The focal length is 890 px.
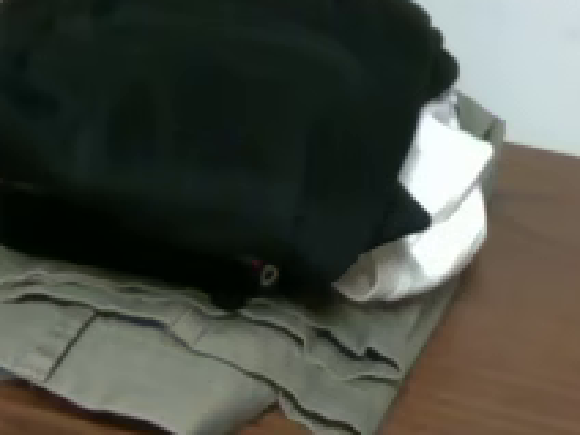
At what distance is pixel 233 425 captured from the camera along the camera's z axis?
0.340 metres

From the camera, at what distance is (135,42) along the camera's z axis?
0.385 meters

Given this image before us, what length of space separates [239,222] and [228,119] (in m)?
0.044

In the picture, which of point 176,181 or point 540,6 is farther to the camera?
point 540,6

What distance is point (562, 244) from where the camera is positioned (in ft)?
1.587

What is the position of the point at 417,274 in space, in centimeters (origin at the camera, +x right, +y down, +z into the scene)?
(5.5, 2.4, 37.6)

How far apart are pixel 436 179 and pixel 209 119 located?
94mm

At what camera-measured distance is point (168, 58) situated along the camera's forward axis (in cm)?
37.6

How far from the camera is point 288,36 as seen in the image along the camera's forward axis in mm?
398

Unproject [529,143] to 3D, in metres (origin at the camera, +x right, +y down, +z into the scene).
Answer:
(0.163, -0.051, 0.592)

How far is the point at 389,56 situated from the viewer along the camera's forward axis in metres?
0.430

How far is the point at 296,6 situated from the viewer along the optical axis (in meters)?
0.438

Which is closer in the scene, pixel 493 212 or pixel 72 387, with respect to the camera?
pixel 72 387

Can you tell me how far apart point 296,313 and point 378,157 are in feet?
0.227

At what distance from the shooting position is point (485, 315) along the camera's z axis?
0.419 m

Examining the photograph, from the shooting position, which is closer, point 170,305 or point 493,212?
point 170,305

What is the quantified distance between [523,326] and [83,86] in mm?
219
